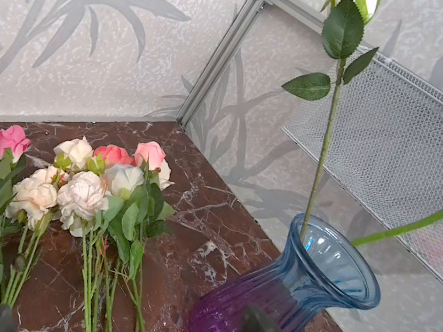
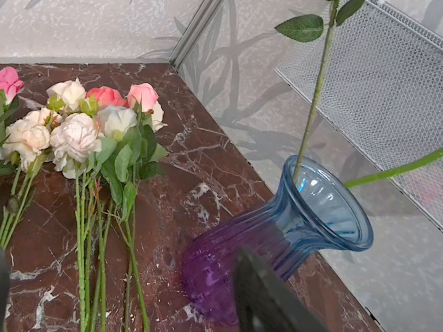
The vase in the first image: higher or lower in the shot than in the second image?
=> lower
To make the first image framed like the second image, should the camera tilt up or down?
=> down
